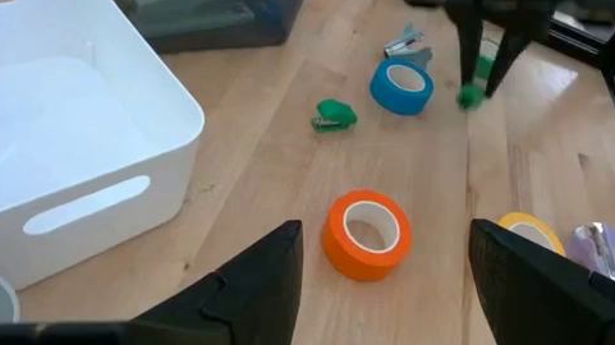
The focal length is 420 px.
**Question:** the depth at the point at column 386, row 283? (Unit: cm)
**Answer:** 29.6

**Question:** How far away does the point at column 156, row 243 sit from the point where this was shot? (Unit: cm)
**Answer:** 27.8

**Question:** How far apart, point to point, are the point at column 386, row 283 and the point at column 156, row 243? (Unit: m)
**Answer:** 0.159

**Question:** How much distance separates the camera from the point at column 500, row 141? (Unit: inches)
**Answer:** 17.1

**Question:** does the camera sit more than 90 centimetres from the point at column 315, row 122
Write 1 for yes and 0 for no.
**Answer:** 0

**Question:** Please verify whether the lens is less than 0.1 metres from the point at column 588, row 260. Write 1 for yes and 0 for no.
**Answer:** 0

